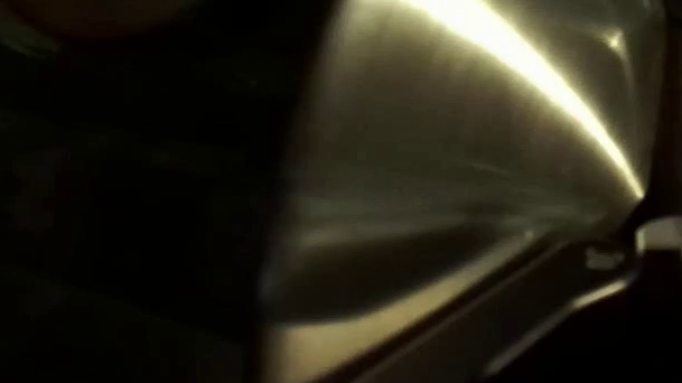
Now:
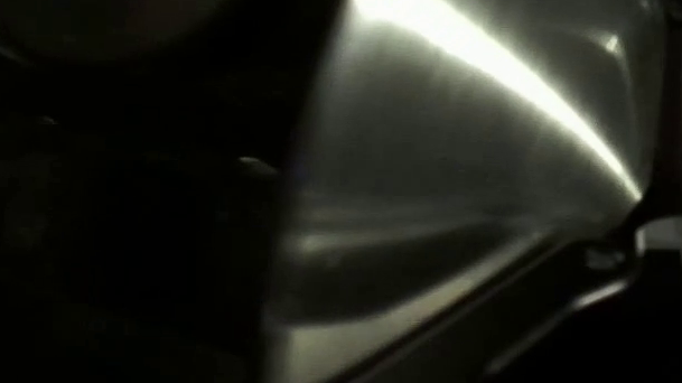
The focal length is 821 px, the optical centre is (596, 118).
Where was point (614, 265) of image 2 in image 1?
on the gripper
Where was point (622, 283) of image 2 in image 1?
on the gripper
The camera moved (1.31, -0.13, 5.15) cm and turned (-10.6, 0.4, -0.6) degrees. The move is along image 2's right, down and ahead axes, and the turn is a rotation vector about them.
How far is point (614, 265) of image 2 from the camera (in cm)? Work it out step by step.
Same point in image 1: it moves with the camera, so can't triangulate
Estimated depth ≈ 11.8 cm
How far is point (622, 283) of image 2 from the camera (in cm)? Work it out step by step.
Same point in image 1: it moves with the camera, so can't triangulate
Estimated depth ≈ 11.6 cm
